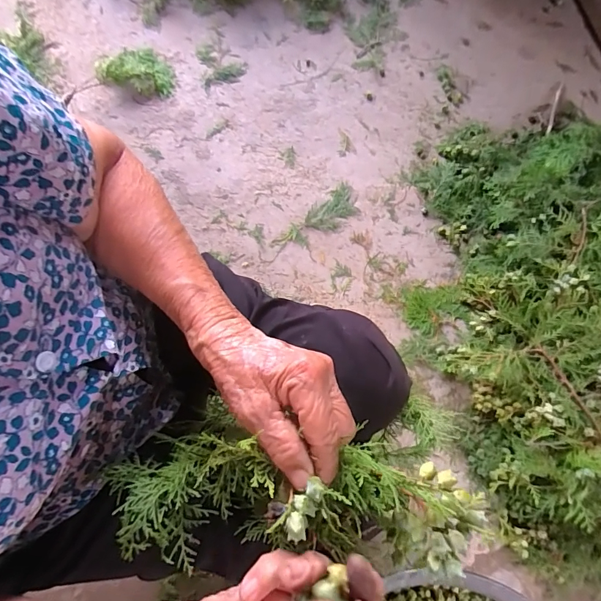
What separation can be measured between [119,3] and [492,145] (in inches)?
38.75

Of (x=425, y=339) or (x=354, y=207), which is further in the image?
(x=354, y=207)

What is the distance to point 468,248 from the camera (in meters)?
0.879

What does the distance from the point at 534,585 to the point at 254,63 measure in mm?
1259

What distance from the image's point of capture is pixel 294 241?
87.0 cm

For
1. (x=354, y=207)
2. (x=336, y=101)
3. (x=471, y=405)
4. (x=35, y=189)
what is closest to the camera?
(x=35, y=189)

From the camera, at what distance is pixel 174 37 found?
1005mm

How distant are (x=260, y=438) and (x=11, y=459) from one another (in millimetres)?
148

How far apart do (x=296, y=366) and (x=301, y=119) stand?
0.864m

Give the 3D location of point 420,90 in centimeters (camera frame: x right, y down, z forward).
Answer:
(29.9, -52.5, 100.3)

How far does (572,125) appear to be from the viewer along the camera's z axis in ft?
2.952

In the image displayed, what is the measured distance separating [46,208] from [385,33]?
42.74 inches

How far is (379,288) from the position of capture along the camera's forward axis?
2.762 feet

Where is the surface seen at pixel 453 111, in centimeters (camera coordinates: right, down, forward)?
(37.6, -46.4, 98.4)

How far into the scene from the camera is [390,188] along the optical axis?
91.3 centimetres

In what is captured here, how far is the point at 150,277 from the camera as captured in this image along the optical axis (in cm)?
30.2

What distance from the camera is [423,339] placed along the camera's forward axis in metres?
0.814

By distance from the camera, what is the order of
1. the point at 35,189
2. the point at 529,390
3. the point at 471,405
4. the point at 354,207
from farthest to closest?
1. the point at 354,207
2. the point at 471,405
3. the point at 529,390
4. the point at 35,189

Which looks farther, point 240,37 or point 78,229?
point 240,37

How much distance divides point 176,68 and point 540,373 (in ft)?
3.433

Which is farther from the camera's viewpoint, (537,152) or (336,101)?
(336,101)

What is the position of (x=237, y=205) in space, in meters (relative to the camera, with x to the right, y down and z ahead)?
(-0.140, -0.209, 0.888)

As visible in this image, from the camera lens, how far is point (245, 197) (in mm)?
892
